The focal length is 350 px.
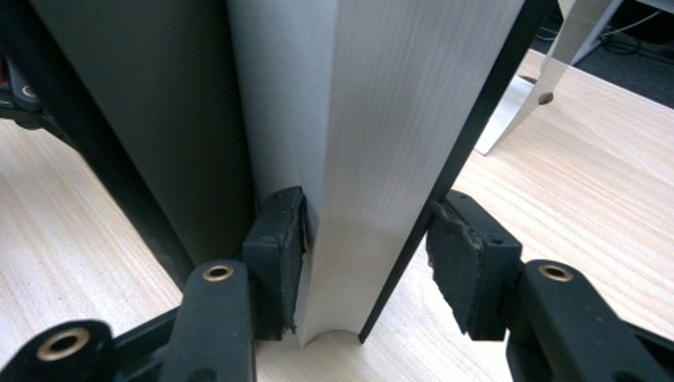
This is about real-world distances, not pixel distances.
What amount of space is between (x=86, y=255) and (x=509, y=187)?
0.308m

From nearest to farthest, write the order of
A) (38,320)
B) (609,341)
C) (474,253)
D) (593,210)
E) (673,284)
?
(609,341) → (474,253) → (38,320) → (673,284) → (593,210)

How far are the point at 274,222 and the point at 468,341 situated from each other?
176 mm

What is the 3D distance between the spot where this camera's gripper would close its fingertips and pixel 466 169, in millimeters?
201

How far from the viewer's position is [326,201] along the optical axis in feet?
0.268

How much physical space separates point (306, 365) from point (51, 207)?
0.682 feet

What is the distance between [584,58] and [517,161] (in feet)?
5.836

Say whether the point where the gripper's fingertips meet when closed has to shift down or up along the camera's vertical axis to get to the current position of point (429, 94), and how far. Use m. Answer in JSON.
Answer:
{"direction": "up", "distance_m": 0.024}

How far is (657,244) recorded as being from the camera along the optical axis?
0.252m

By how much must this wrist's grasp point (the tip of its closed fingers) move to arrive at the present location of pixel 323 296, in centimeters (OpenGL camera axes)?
(-1.4, -3.8, -3.2)

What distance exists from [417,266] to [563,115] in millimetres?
237

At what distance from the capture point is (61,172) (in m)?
0.259

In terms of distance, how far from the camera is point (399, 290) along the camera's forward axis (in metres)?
0.219

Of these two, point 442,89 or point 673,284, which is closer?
point 442,89

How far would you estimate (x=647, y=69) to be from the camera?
63.61 inches

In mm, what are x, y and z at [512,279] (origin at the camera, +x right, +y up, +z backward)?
(37, -18, -71)

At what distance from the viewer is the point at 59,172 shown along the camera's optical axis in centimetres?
25.9

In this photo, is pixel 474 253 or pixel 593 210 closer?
pixel 474 253

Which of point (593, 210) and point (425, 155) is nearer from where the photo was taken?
point (425, 155)

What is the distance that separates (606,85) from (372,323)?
0.390 meters

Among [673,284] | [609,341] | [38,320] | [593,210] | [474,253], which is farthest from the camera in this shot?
[593,210]

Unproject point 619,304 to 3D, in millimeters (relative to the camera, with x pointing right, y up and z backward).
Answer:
(183, -74, -222)

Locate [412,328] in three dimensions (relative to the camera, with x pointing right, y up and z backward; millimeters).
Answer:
(45, -82, -205)

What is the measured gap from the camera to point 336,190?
7.9cm

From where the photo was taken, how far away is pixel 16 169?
259 millimetres

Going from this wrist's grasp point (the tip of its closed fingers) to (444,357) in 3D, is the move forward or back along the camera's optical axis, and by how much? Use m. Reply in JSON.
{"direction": "forward", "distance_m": 0.084}

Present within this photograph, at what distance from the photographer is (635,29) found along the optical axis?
171.2cm
